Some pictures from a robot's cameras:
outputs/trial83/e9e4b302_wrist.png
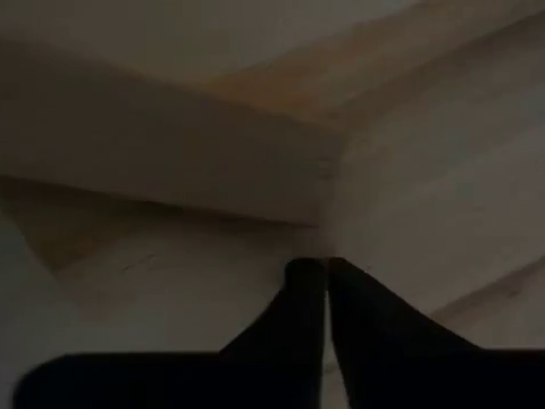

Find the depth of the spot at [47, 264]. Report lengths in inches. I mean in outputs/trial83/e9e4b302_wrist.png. 3.7 inches
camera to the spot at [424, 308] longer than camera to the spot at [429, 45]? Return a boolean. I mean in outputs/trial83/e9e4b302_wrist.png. true
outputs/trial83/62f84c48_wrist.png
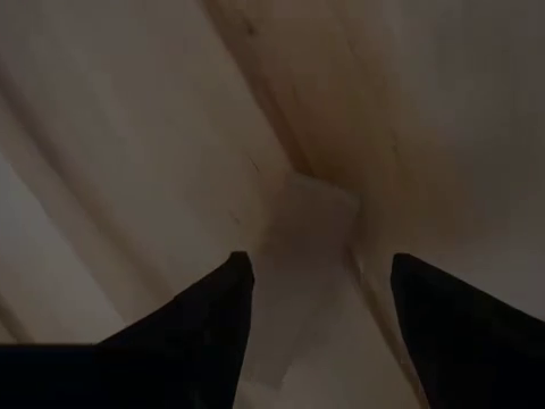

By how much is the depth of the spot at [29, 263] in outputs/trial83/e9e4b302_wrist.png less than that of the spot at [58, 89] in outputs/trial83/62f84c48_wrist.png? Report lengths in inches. 1.5 inches
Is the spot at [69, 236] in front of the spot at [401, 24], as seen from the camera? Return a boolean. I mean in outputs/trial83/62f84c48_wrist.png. false
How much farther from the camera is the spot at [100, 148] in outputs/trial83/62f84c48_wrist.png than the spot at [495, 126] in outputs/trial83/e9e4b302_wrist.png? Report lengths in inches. 1.1 inches
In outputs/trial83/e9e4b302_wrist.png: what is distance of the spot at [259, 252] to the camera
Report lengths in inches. 4.1 inches
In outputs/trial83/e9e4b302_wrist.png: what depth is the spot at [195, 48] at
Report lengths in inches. 3.3 inches
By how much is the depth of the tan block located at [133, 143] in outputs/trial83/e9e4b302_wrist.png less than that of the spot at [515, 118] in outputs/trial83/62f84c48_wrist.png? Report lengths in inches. 1.1 inches
